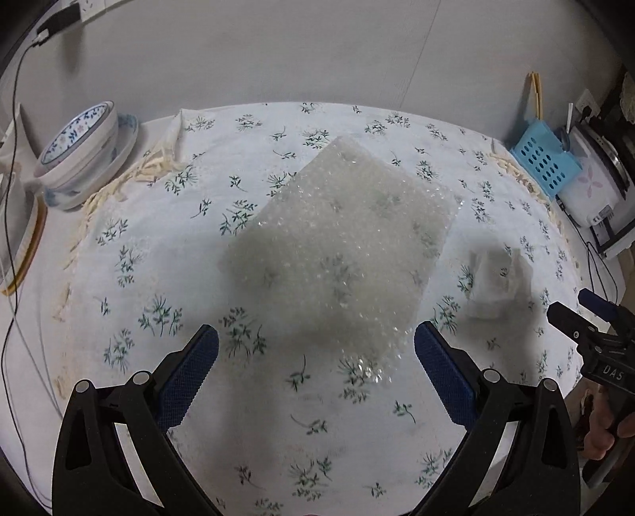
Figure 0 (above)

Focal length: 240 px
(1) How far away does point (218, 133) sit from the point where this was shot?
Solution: 28.6 centimeters
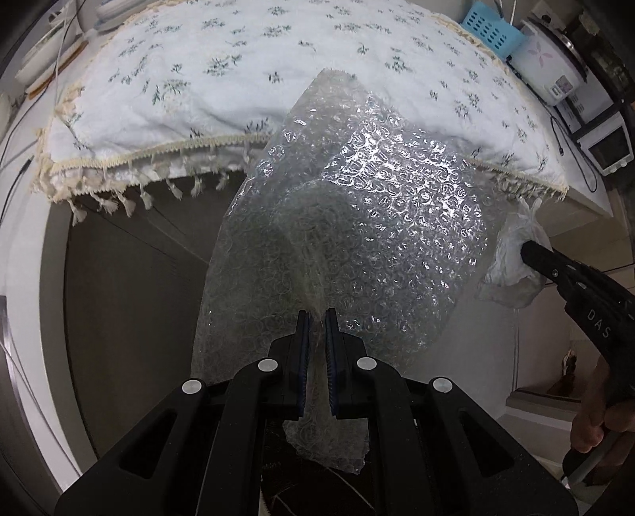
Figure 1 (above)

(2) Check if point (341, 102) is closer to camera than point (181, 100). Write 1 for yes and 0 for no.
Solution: 1
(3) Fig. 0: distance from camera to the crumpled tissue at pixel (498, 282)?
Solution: 22.6 centimeters
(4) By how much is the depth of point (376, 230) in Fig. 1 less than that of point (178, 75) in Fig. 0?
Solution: 9.9 centimeters
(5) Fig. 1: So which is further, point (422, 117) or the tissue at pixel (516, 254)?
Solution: point (422, 117)
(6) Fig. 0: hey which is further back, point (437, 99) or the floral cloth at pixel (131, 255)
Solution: point (437, 99)
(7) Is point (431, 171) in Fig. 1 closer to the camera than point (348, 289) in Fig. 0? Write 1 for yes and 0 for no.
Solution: 1
